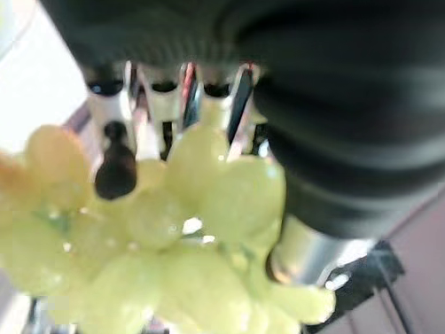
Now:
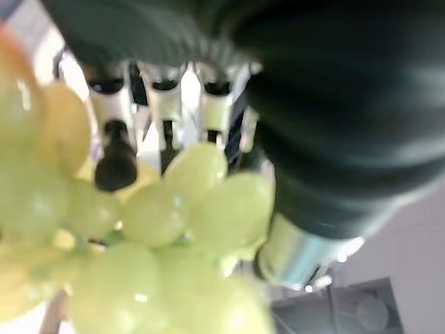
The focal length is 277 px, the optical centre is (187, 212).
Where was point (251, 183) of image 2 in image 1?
moved
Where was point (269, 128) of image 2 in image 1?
on the gripper
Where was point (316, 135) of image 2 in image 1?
on the gripper
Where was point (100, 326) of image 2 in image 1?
moved
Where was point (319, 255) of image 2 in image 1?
on the gripper
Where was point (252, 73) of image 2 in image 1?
on the gripper
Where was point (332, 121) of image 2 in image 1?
on the gripper
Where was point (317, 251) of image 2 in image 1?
on the gripper
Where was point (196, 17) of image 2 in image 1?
on the gripper
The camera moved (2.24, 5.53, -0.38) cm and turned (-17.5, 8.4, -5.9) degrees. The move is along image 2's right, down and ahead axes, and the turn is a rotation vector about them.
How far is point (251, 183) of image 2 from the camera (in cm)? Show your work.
Same point in image 1: it moved, so can't triangulate
Depth ≈ 9.8 cm
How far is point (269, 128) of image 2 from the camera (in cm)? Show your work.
Same point in image 1: it moves with the camera, so can't triangulate
Depth ≈ 6.4 cm
